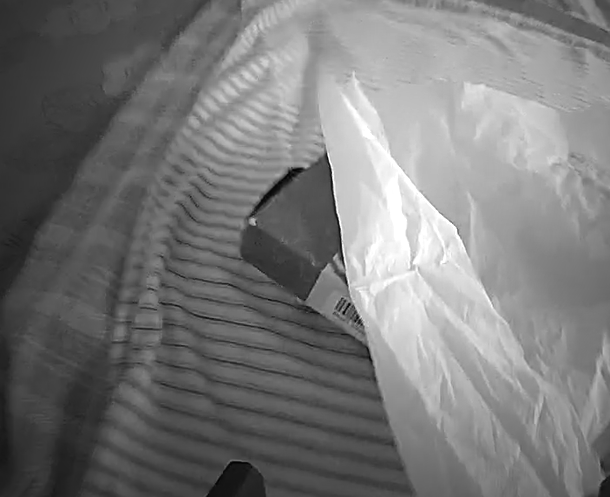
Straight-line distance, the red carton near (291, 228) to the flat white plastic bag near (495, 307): 91 millimetres.
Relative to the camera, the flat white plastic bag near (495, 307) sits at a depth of 213 millimetres.
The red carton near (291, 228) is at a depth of 223 millimetres.
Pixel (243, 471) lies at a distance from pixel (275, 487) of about 109 millimetres.
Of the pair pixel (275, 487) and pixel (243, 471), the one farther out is pixel (275, 487).
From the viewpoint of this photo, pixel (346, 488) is 200 millimetres away.
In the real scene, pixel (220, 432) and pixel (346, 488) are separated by 57 millimetres, point to point.
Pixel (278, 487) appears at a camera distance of 199 millimetres.
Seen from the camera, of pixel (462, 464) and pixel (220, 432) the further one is pixel (220, 432).
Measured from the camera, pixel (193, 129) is 313 millimetres away.
